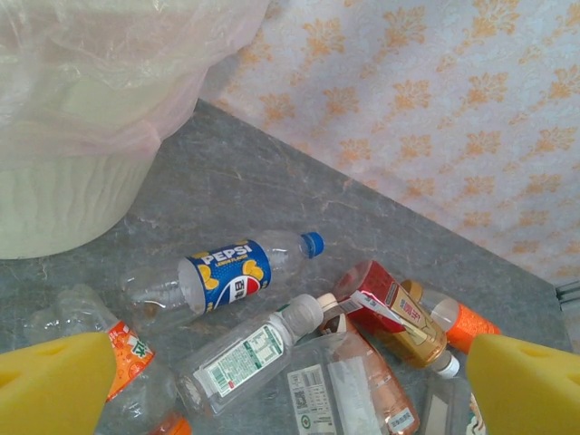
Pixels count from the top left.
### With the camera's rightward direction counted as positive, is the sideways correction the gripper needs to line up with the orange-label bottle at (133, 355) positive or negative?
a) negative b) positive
a)

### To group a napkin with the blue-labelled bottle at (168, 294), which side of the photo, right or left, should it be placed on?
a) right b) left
b)

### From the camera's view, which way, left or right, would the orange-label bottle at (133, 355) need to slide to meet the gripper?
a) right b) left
a)

